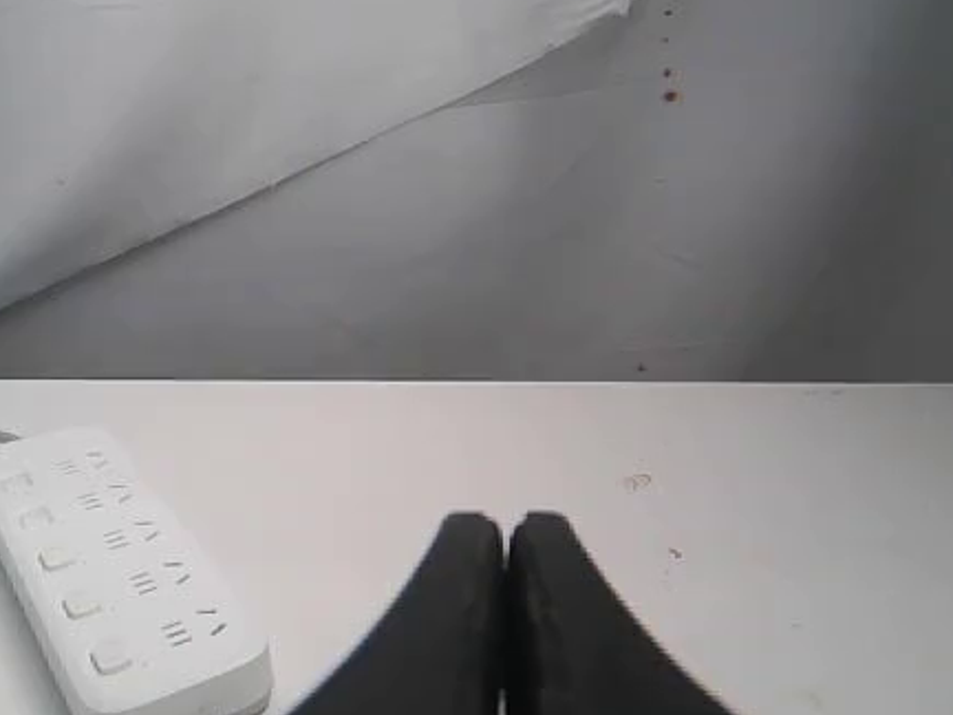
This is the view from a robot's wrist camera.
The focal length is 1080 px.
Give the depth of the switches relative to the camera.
Roughly 47.9 centimetres.
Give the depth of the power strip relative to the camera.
Roughly 45.2 centimetres.
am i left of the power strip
no
